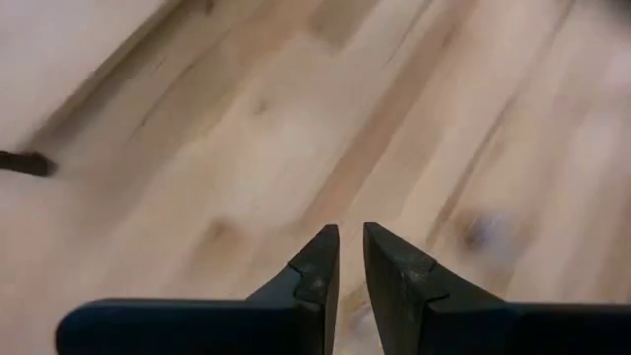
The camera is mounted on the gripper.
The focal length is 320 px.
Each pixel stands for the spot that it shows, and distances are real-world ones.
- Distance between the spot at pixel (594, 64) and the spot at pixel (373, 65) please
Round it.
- 27 cm
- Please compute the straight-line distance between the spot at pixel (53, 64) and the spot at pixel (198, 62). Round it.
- 10 cm
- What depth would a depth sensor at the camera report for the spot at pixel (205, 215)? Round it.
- 25 cm
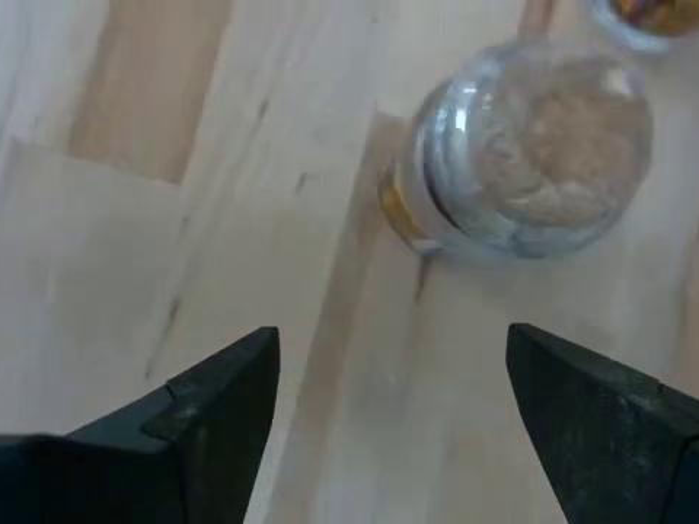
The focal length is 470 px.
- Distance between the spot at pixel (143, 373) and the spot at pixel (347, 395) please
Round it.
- 6 cm
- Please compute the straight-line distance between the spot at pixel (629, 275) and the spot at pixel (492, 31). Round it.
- 8 cm
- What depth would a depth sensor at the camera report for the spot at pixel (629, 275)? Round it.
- 14 cm
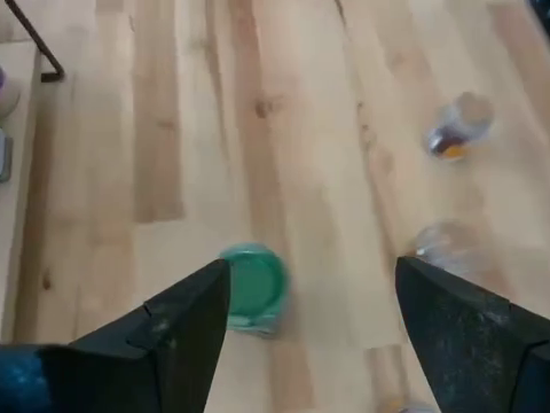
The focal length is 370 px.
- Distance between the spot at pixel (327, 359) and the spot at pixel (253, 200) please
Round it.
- 14 cm
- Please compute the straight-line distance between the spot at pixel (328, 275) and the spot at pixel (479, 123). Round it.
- 18 cm
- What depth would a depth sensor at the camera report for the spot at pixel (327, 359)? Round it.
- 28 cm
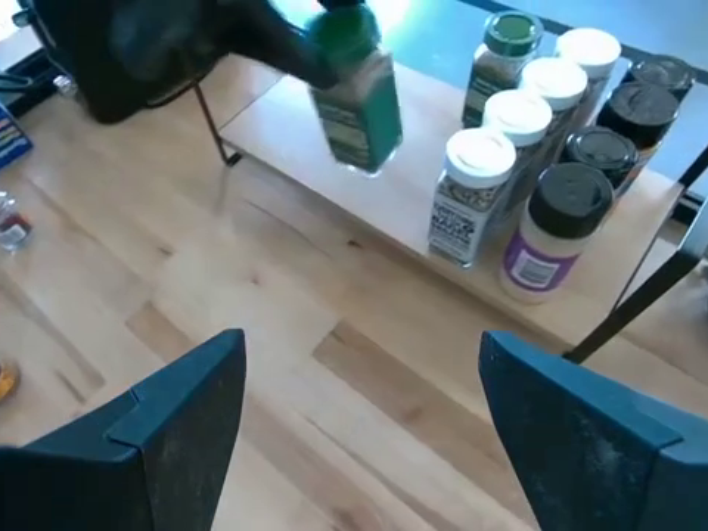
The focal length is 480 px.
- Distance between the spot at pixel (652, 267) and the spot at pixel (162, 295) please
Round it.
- 45 cm
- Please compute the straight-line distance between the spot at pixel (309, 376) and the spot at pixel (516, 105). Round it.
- 27 cm
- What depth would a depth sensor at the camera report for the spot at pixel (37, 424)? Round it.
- 39 cm
